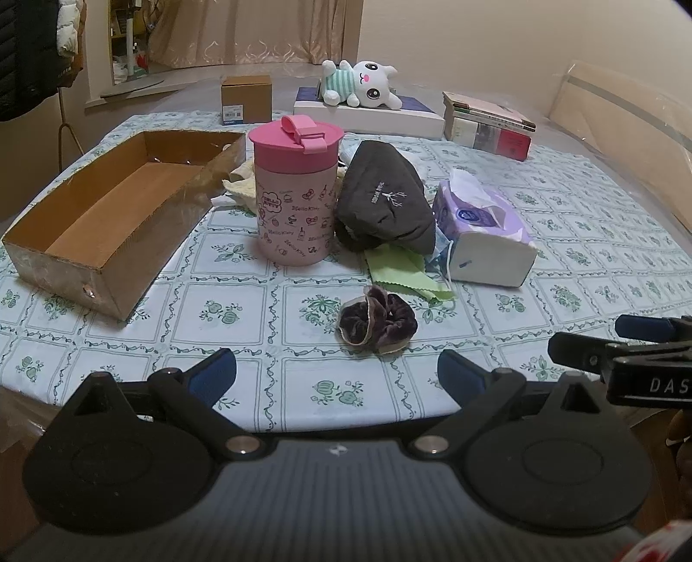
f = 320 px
> Find a green cloth. Give the pixel, then the depth in inches.
(402, 273), 12.8in
> Where in the image can you see an open cardboard box?
(108, 216)
> Which one is closer up, the spot at pixel (547, 266) or the rigid pink cup?
The rigid pink cup is nearer.
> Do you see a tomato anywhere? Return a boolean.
false
> Give the depth of the spot at pixel (421, 80) relative to the camera. Give it in inches.
Maybe 53.8in.
> How far is the worktop at (130, 311) from me, looking through this camera in inches?
The worktop at (130, 311) sits about 10.2in away.
